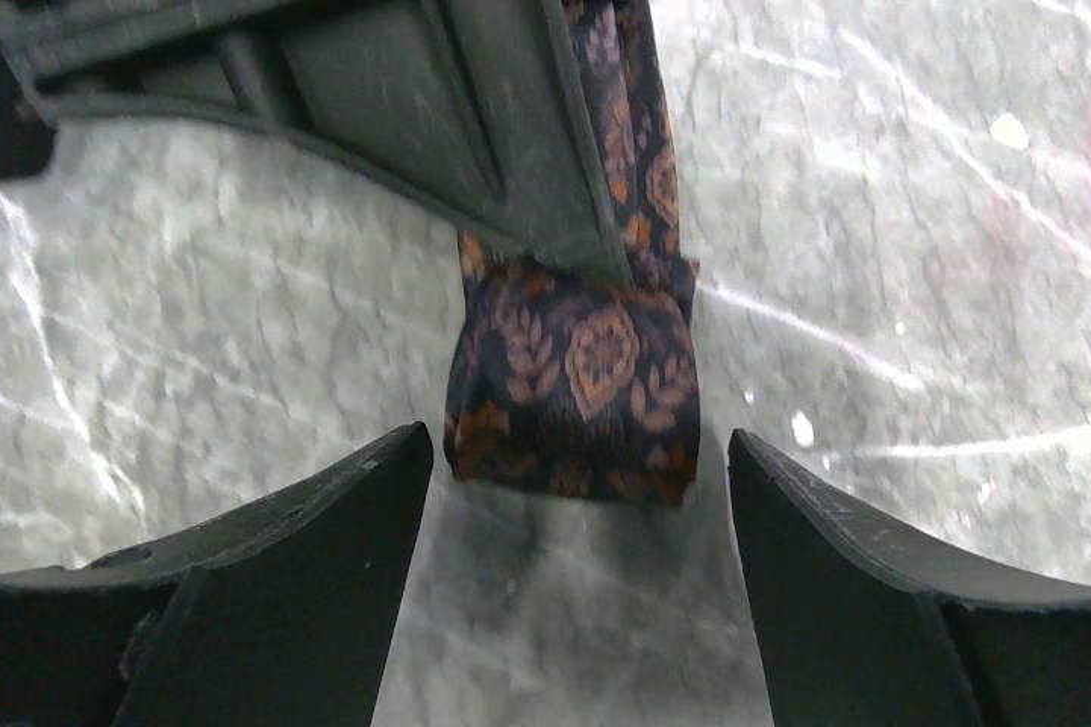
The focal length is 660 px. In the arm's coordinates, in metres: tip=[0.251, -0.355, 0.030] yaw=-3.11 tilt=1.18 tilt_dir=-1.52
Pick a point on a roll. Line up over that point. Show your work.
Roll: pixel (573, 379)
Where the gripper would land: (577, 444)
Gap right in the picture ≈ 0.000 m
Gap up in the picture ≈ 0.012 m
Picture right, in the arm's axes = (cos(yaw), sin(yaw)) = (cos(-3.11), sin(-3.11)) = (-1.000, -0.032)
Picture up, in the arm's axes = (-sin(yaw), cos(yaw)) = (0.032, -1.000)
Move = gap right × picture right + gap up × picture up = 0.000 × (-1.000, -0.032) + 0.012 × (0.032, -1.000) = (0.000, -0.012) m
Target = tip + move = (0.251, -0.355) + (0.000, -0.012) = (0.251, -0.367) m
Length of the move = √(0.000² + (-0.012)²) = 0.012 m
Lined up before the move (within 0.02 m)? 0.012 < 0.02, so yes
